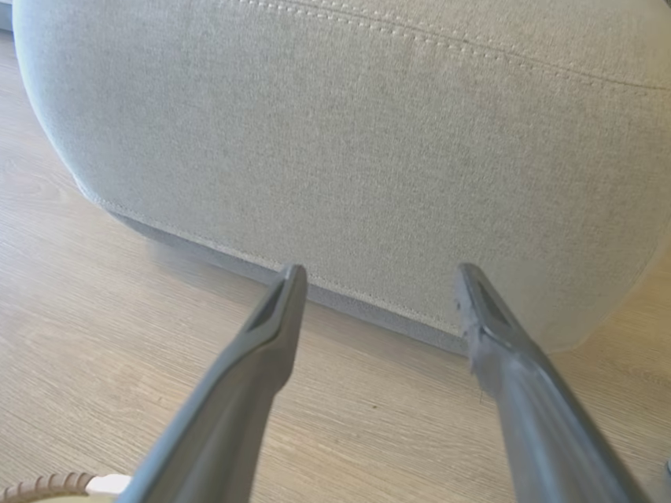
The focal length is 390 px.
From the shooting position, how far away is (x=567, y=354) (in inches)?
17.26

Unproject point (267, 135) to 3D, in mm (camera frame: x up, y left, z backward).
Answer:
(79, 46, -268)

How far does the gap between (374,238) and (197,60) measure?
0.553 feet

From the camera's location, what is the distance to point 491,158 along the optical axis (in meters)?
0.210

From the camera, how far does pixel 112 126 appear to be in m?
0.332

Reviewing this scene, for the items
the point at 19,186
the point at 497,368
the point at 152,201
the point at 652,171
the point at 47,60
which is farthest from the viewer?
the point at 19,186

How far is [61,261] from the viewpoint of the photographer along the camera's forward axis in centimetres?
53.3

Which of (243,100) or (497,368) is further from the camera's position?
(243,100)

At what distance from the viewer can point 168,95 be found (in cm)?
28.4

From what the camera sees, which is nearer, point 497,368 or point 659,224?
point 497,368

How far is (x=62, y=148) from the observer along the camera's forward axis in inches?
15.33

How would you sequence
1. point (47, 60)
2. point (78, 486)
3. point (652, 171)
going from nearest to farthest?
point (652, 171) → point (78, 486) → point (47, 60)

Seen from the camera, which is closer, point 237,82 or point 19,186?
point 237,82

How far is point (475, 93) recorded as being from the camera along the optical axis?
0.199m

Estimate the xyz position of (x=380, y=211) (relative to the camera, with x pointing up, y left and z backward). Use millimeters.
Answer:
(28, -31, -266)

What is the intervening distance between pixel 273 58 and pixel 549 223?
198mm

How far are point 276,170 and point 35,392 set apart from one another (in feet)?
1.127

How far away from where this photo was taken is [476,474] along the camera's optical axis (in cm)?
35.5

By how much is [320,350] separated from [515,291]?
0.806 feet

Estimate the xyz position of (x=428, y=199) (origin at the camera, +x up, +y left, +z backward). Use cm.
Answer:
(3.4, -6.0, -24.2)

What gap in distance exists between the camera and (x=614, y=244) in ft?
0.717

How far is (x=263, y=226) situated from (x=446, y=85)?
0.633ft

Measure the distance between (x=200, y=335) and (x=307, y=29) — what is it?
0.352 metres
